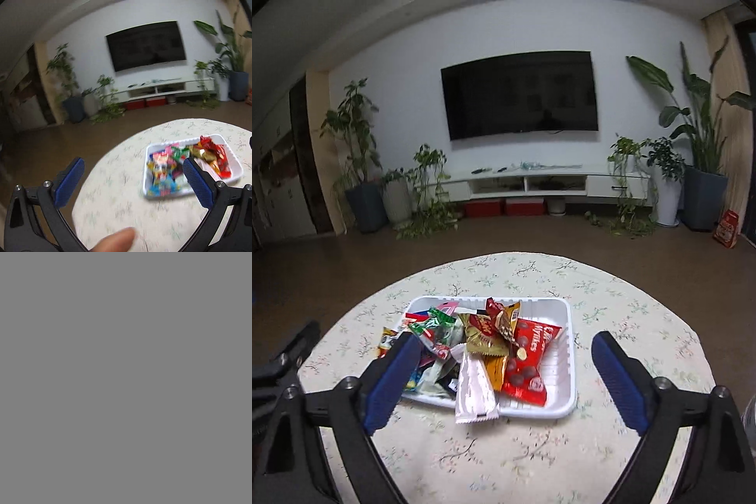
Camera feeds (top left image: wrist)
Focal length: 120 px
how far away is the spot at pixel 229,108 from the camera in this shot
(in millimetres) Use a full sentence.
The spot at pixel 229,108 sits 1337 millimetres from the camera.
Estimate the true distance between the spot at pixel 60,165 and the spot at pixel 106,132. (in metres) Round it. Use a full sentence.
The spot at pixel 60,165 and the spot at pixel 106,132 are 0.80 metres apart.
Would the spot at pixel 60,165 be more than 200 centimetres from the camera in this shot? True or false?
False
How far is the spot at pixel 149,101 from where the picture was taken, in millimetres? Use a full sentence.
The z-distance from the camera to the spot at pixel 149,101 is 2076 millimetres.
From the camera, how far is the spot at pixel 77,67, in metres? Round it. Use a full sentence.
From the lens, the spot at pixel 77,67 is about 2.21 metres away.
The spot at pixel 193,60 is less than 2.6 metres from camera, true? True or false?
True
